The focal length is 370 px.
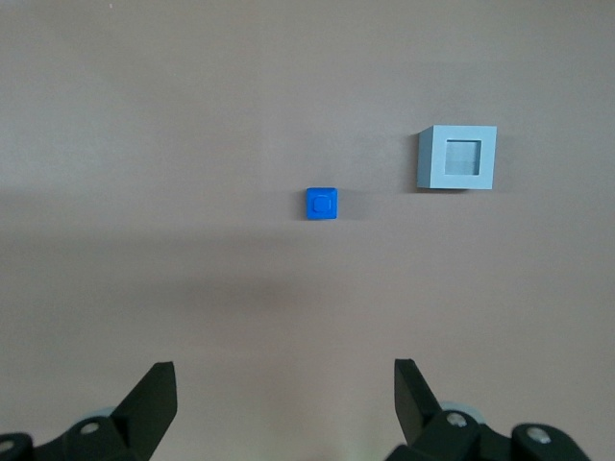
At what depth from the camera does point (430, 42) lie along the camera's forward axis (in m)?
0.590

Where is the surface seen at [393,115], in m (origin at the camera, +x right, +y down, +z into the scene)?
(0.134, -0.189, 0.605)

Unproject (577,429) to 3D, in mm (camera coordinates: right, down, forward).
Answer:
(475, 356, 658)

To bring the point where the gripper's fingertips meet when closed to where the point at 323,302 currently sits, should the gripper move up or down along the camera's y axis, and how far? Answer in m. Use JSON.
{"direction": "down", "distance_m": 0.070}

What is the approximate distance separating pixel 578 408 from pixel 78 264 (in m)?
0.922

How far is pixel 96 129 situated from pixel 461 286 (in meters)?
0.675

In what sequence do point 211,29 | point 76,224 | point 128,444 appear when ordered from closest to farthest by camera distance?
point 128,444
point 211,29
point 76,224

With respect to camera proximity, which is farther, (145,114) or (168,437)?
(168,437)

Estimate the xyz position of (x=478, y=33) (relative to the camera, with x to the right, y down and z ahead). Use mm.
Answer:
(266, -317, 586)

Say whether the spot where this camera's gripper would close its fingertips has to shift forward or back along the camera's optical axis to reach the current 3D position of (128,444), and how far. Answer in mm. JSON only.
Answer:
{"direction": "back", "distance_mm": 49}

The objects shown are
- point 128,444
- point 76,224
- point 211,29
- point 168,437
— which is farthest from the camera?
point 168,437

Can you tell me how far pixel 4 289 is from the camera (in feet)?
2.151

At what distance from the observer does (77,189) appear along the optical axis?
2.069ft

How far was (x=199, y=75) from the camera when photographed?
60.5cm

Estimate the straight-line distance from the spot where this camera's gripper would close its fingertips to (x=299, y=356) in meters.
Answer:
0.529

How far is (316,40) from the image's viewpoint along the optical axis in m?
0.594

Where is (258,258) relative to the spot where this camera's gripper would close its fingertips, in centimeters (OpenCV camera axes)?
(-8.1, -0.6, 48.3)

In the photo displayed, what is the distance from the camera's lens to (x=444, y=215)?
0.621m

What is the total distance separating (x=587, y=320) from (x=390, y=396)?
36.5 centimetres

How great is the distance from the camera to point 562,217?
614mm

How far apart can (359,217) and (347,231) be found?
3.2cm

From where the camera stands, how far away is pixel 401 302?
639 mm

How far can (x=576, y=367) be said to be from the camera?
25.36 inches

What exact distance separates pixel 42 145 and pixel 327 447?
73.0 cm

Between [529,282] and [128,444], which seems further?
[529,282]

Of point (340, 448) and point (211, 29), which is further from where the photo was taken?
point (340, 448)

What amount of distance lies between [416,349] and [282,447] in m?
0.306
